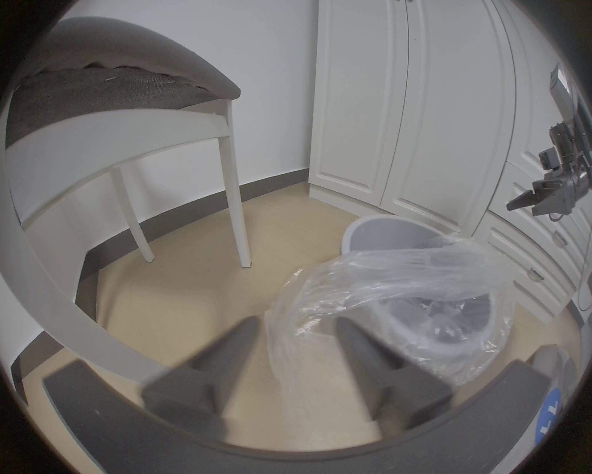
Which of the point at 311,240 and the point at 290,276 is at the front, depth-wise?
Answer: point at 290,276
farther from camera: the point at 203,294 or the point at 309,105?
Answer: point at 309,105
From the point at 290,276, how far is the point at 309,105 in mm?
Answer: 1016
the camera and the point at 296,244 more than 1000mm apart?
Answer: no
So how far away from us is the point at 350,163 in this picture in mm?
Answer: 644
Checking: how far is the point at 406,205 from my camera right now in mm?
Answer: 557
